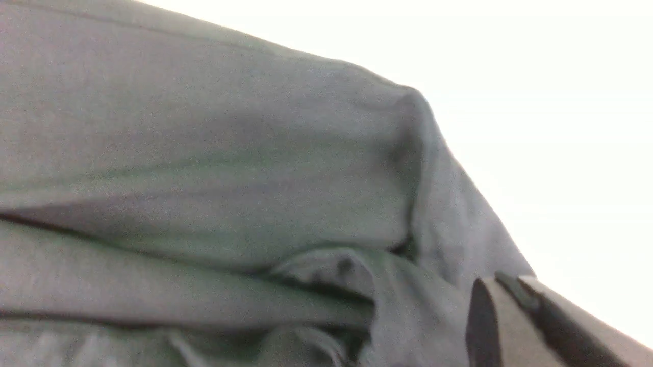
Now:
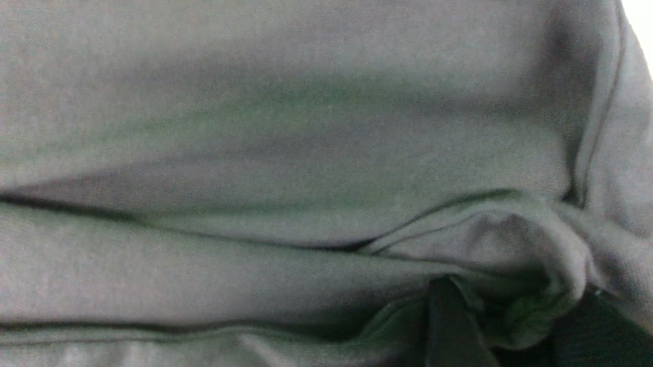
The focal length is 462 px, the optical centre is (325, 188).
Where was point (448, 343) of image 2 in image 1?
on the gripper
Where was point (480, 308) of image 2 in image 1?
on the gripper
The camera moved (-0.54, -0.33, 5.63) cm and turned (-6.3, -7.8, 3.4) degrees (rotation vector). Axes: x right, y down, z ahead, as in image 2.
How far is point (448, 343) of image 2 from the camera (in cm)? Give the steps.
Same point in image 1: it moves with the camera, so can't triangulate
Estimated depth ≈ 8.9 cm
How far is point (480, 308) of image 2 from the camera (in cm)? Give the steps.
Same point in image 1: it moves with the camera, so can't triangulate
Estimated depth ≈ 10.7 cm
